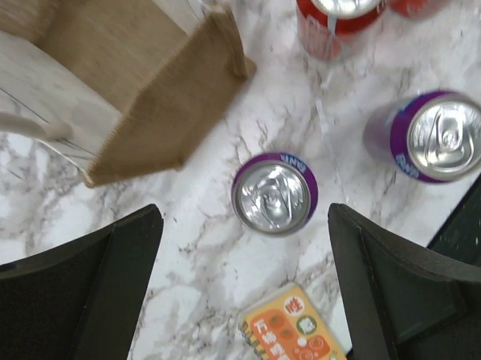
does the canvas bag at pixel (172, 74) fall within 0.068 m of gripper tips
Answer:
No.
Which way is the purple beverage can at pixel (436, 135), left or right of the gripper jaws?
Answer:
right
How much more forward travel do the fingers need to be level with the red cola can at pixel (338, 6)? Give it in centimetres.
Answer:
12.7
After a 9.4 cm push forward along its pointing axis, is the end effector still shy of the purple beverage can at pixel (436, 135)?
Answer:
No.
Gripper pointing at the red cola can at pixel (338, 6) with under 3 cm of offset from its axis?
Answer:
No.
